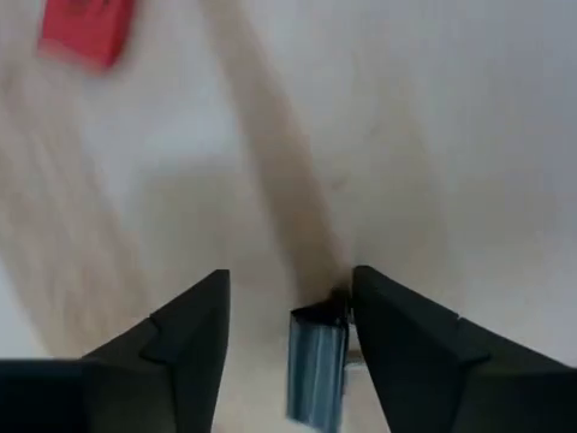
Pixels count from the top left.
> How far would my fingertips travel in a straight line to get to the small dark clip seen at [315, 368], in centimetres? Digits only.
2.2
